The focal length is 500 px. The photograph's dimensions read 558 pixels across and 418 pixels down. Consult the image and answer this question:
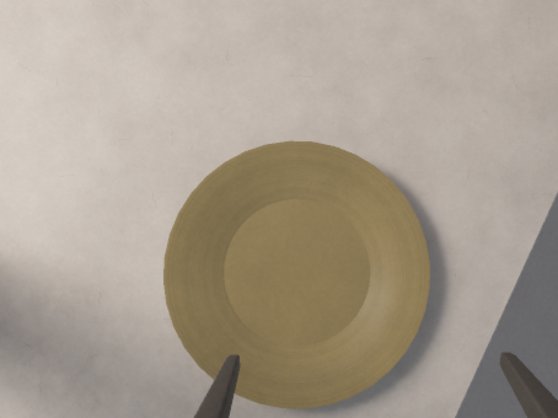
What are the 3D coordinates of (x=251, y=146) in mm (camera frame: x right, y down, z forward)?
(-24, -53, 432)

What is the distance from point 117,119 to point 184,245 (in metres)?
0.126

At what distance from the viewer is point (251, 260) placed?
0.417 metres

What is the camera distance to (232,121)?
0.435 m

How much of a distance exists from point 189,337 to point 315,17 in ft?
0.958

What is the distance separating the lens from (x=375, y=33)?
44.0cm

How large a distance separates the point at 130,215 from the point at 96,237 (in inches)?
1.33

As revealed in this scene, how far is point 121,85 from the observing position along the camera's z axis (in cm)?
44.1

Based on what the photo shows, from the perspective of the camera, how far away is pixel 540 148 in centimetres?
42.4

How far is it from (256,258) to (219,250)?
31 millimetres

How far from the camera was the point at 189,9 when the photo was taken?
447 mm

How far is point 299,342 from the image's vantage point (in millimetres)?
408

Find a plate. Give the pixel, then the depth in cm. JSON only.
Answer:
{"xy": [298, 273], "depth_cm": 41.5}

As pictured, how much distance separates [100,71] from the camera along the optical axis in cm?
44.3

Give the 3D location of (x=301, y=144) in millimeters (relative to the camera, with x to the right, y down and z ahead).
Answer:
(19, -53, 409)
